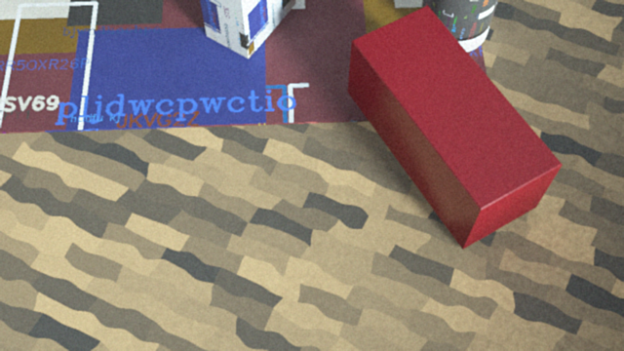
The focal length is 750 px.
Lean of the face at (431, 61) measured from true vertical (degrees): 90
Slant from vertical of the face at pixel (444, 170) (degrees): 1
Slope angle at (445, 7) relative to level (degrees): 90
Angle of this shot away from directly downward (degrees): 28
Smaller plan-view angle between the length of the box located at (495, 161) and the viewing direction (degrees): 31
